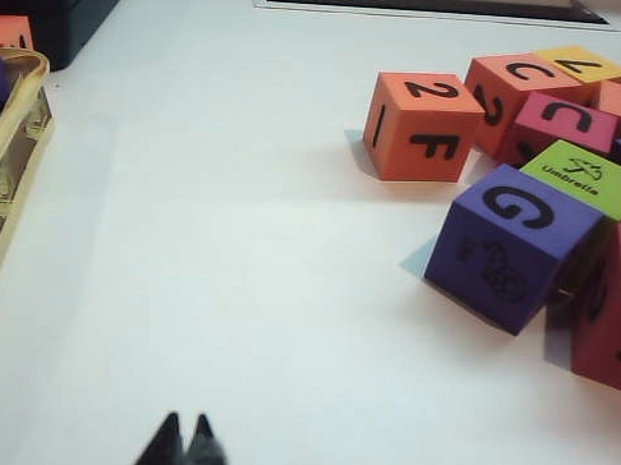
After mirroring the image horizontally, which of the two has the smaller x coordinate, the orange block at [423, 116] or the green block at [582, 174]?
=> the green block
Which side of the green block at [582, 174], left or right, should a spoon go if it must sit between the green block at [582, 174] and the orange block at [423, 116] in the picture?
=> left
